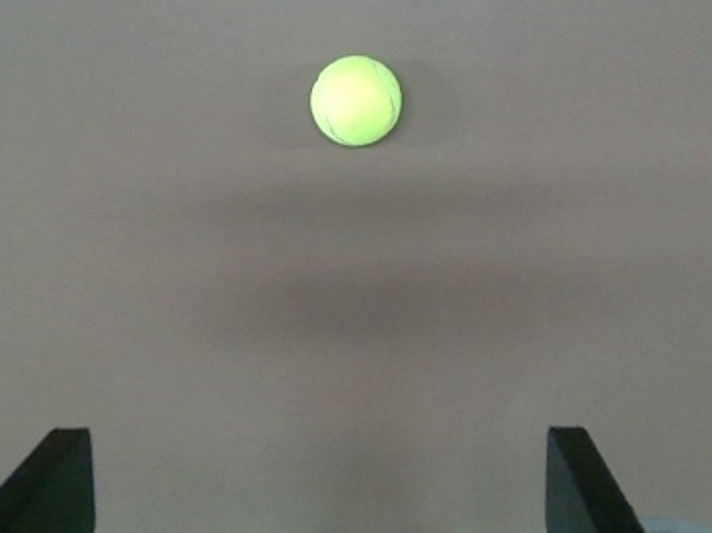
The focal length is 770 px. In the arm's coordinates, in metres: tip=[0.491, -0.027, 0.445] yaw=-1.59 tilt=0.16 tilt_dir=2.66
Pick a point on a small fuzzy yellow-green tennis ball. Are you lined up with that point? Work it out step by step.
Small fuzzy yellow-green tennis ball: pixel (355, 98)
Spot straight below the gripper: (399, 104)
Error right in the picture: about -0.031 m
Error up in the picture: about 0.006 m
Picture right, in the arm's axes = (cos(yaw), sin(yaw)) = (cos(-1.59), sin(-1.59)) = (-0.019, -1.000)
Picture up, in the arm's axes = (-sin(yaw), cos(yaw)) = (1.000, -0.019)
Move = error right * picture right + error up * picture up = -0.031 * (-0.019, -1.000) + 0.006 * (1.000, -0.019) = (0.007, 0.031) m
Target = tip + move = (0.491, -0.027) + (0.007, 0.031) = (0.498, 0.004) m
Length of the move = sqrt(0.007^2 + 0.031^2) = 0.032 m
Lined up (within 0.02 m)? 0.032 >= 0.02, so no
